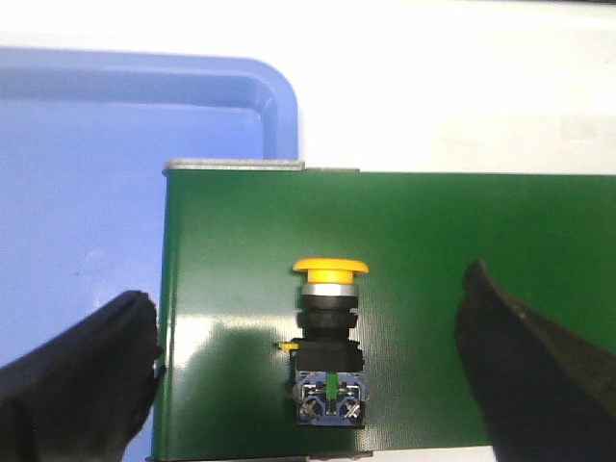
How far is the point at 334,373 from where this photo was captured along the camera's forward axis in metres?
0.220

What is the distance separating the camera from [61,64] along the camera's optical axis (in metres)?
0.311

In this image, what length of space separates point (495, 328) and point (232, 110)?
28.7 cm

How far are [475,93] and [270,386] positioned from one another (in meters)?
0.271

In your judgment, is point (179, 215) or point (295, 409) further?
point (179, 215)

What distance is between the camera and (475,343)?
0.100 meters

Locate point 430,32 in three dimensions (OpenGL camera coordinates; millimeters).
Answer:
(99, 144, -387)

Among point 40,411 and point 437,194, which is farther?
point 437,194

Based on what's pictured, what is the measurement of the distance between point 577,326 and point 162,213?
0.864 ft

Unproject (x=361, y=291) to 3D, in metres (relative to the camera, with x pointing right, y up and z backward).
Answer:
(0.029, -0.044, -0.257)

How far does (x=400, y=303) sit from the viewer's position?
25.7 centimetres

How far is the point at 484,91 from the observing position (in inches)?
14.80

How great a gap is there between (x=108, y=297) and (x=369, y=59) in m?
0.259

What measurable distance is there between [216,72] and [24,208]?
0.513ft

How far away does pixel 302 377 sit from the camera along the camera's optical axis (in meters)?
0.220

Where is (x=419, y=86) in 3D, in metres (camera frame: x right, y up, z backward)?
(0.087, 0.097, -0.372)

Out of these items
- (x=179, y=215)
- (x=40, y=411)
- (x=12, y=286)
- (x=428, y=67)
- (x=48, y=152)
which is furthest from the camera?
(x=428, y=67)

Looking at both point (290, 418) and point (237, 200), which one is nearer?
point (290, 418)

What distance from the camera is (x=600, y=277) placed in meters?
0.271

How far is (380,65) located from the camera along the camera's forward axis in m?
0.374

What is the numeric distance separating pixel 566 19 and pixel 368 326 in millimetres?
328

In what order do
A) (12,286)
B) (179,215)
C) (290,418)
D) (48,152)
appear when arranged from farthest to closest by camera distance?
(48,152)
(12,286)
(179,215)
(290,418)

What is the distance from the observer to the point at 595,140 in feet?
1.217
